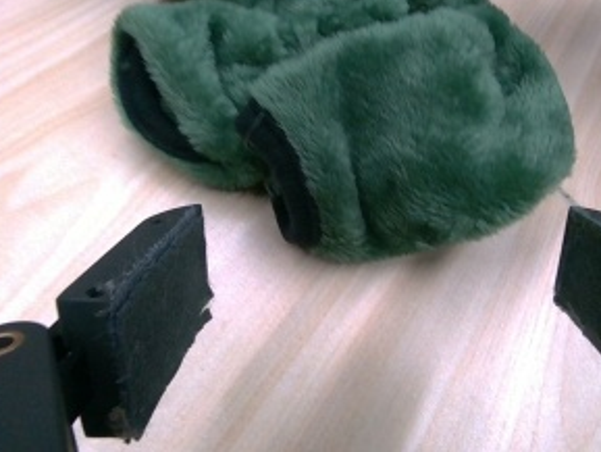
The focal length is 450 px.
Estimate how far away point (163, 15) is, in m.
0.137
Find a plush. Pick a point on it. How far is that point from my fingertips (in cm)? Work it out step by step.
Where the fingertips would meet: pixel (381, 232), depth ≈ 11.4 cm
Plush: pixel (335, 82), depth ≈ 12.1 cm
Forward = object depth - fingertip depth = 12.1 - 11.4 = 0.7 cm
Right of the fingertips ≈ -1.2 cm
Down from the fingertips ≈ -3.9 cm
Straight-line distance = √(forward² + right² + down²) = √(0.7² + (-1.2)² + (-3.9)²) = 4.1 cm
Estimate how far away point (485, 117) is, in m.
0.123
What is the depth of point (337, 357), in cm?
13.3
